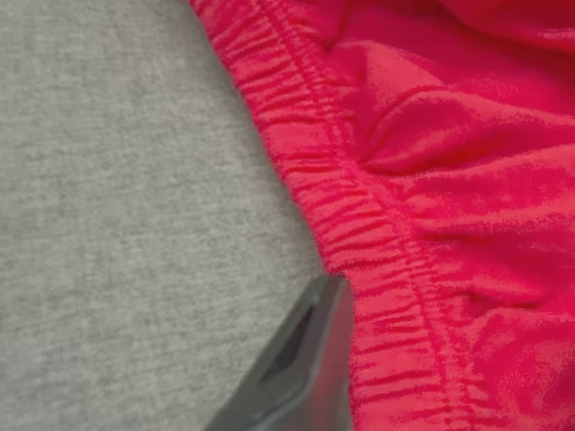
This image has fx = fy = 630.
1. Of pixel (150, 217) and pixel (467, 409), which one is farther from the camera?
The farther one is pixel (150, 217).
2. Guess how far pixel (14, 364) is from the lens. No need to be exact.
Its depth is about 117 mm.
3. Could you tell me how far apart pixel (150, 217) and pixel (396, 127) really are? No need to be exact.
~51 mm
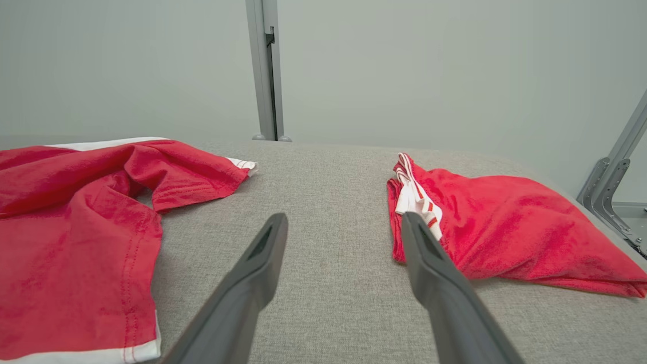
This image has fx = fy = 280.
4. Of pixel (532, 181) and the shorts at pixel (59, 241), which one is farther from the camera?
The farther one is pixel (532, 181).
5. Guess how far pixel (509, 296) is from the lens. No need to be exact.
Its depth is about 203 mm.
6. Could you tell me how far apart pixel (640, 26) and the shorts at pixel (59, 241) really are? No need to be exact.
~1142 mm
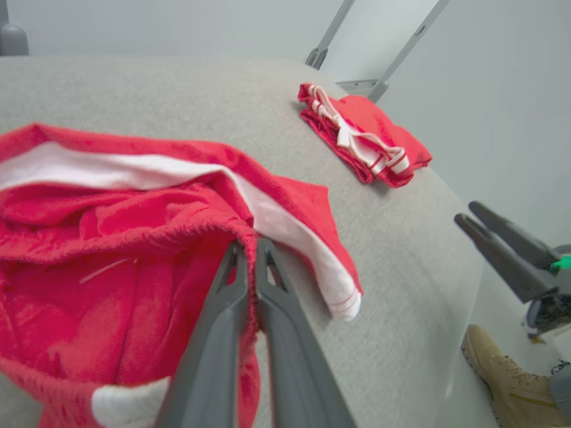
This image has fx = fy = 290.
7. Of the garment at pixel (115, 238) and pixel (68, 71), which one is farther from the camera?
The farther one is pixel (68, 71).
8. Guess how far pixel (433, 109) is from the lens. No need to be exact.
Its depth is about 1118 mm.
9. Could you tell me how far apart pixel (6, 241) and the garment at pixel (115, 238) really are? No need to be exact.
~55 mm
